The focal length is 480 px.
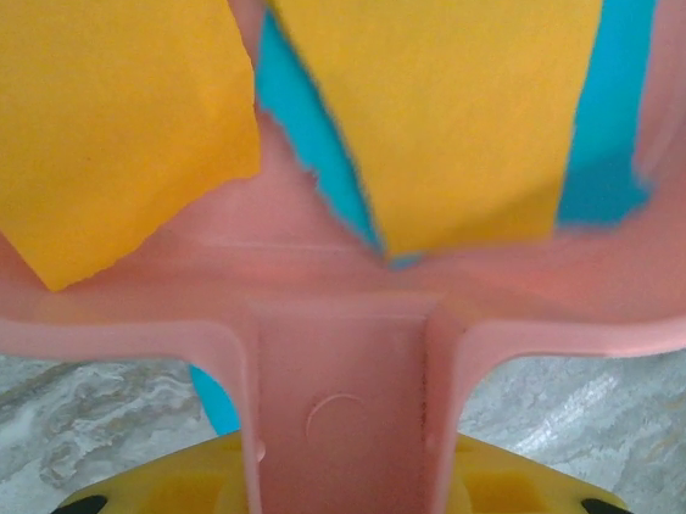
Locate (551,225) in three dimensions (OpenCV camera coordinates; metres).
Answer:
(0.037, -0.006, 0.086)

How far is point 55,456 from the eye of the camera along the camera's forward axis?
28.4cm

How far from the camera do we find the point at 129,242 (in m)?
0.08

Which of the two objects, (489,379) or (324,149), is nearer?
(324,149)

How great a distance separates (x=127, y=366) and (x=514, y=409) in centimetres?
24.9

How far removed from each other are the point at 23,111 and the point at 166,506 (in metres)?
0.06

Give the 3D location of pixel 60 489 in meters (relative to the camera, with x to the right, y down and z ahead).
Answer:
(-0.172, 0.142, 0.282)

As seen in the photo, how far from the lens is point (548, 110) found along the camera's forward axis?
0.08m

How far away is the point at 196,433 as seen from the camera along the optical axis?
0.29 metres

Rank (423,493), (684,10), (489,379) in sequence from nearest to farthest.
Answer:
1. (423,493)
2. (684,10)
3. (489,379)

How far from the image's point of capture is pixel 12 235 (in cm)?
7.2

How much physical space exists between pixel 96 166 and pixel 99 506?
0.165 ft

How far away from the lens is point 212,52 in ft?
0.25

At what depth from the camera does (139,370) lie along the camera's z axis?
0.29m

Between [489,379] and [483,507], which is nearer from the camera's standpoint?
[483,507]

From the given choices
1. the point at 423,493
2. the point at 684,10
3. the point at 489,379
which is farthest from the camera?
the point at 489,379

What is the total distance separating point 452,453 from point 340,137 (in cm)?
5.4

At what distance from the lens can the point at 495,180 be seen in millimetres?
85

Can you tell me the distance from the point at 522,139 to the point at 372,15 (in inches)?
1.29

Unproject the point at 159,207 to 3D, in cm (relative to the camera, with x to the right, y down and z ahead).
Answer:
(-3.2, -0.9, 8.2)

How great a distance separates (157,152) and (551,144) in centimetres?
6.7

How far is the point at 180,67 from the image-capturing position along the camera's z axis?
76 mm
